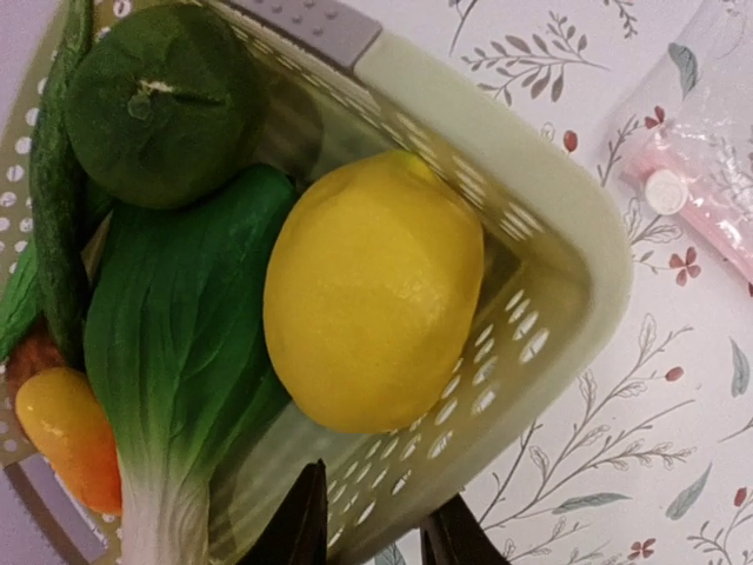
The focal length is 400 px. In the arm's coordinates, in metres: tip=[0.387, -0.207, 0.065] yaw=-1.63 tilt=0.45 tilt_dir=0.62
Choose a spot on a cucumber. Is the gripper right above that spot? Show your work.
Cucumber: at (57, 177)
Where the gripper would land: (421, 392)
Offset right in the picture: about -0.122 m
Offset up in the picture: about 0.086 m
Picture right, in the arm's axes = (cos(yaw), sin(yaw)) = (cos(-1.63), sin(-1.63)) = (-0.059, -0.998)
Picture up, in the arm's axes = (-sin(yaw), cos(yaw)) = (0.998, -0.059)
Move = offset right * picture right + offset up * picture up = -0.122 * (-0.059, -0.998) + 0.086 * (0.998, -0.059) = (0.093, 0.117) m
New position = tip + move = (0.387, -0.207) + (0.093, 0.117) = (0.480, -0.090) m
Distance to move = sqrt(0.093^2 + 0.117^2) = 0.149 m
Lined up (within 0.02 m)? 0.149 >= 0.02, so no
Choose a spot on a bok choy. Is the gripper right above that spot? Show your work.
Bok choy: at (177, 353)
Where the gripper would land: (421, 392)
Offset right in the picture: about -0.073 m
Offset up in the picture: about 0.023 m
Picture right, in the arm's axes = (cos(yaw), sin(yaw)) = (cos(-1.63), sin(-1.63)) = (-0.059, -0.998)
Picture up, in the arm's axes = (-sin(yaw), cos(yaw)) = (0.998, -0.059)
Move = offset right * picture right + offset up * picture up = -0.073 * (-0.059, -0.998) + 0.023 * (0.998, -0.059) = (0.027, 0.071) m
New position = tip + move = (0.387, -0.207) + (0.027, 0.071) = (0.414, -0.136) m
Distance to move = sqrt(0.027^2 + 0.071^2) = 0.076 m
Lined up (within 0.02 m)? 0.076 >= 0.02, so no
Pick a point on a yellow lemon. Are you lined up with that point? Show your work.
Yellow lemon: at (371, 288)
Where the gripper would land: (421, 392)
Offset right in the picture: about -0.002 m
Offset up in the picture: about 0.048 m
Picture right, in the arm's axes = (cos(yaw), sin(yaw)) = (cos(-1.63), sin(-1.63)) = (-0.059, -0.998)
Picture up, in the arm's axes = (-sin(yaw), cos(yaw)) = (0.998, -0.059)
Move = offset right * picture right + offset up * picture up = -0.002 * (-0.059, -0.998) + 0.048 * (0.998, -0.059) = (0.048, -0.001) m
New position = tip + move = (0.387, -0.207) + (0.048, -0.001) = (0.435, -0.208) m
Distance to move = sqrt(0.048^2 + (-0.001)^2) = 0.048 m
Lined up (within 0.02 m)? 0.048 >= 0.02, so no
